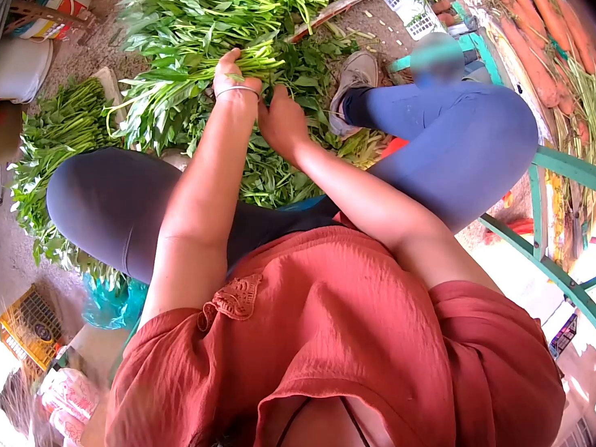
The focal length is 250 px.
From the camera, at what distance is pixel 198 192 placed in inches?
10.14

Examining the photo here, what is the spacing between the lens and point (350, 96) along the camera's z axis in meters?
0.476

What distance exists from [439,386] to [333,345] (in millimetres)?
73

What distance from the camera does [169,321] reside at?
0.175m

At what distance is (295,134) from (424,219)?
0.682 feet

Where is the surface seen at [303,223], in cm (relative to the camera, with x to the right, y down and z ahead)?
(0.8, 0.0, 32.9)

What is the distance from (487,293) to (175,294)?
10.16 inches

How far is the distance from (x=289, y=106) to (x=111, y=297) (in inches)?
29.43

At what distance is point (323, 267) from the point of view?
22.8 cm

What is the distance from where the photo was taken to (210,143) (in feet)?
0.901

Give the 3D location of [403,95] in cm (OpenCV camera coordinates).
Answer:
(17.9, -21.2, 34.9)

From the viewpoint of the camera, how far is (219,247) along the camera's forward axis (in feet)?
0.923

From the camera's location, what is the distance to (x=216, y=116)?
11.12 inches

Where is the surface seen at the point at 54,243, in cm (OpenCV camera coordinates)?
(-71.8, 5.1, 47.2)

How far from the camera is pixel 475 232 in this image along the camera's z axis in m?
0.767

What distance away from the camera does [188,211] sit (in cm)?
25.4

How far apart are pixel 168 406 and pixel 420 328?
171mm

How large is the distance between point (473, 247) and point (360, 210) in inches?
30.76
